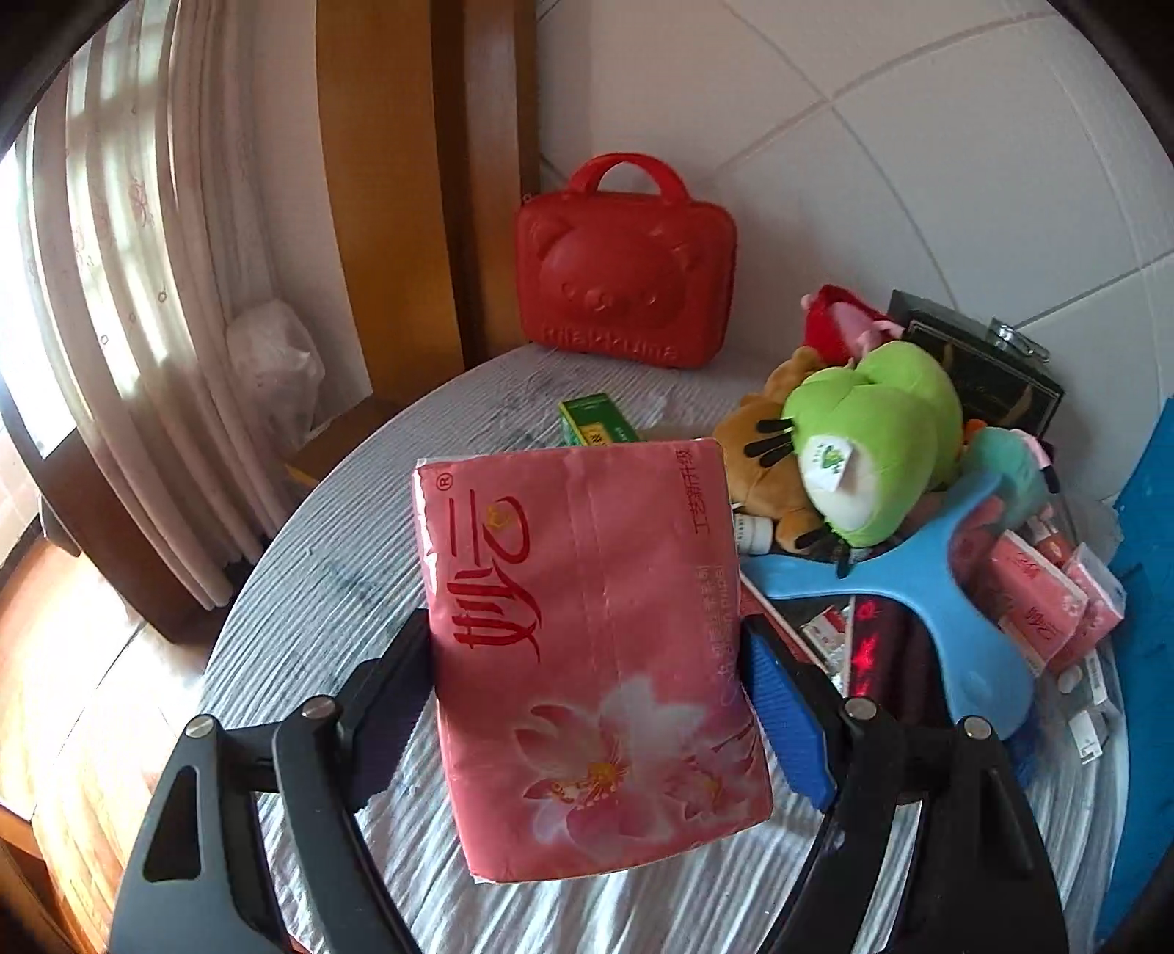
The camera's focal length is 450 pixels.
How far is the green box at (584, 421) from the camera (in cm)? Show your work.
Real size: about 6.0 cm
Edges: (561, 425), (624, 416)
Apparent size = sqrt((624 - 561)^2 + (425 - 416)^2) = 64 px
Depth = focal length * real size / apparent size = 450 * 6.0 / 64 = 42.2 cm
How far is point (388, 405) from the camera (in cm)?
89.3
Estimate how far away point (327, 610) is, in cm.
33.2
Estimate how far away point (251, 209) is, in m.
0.814
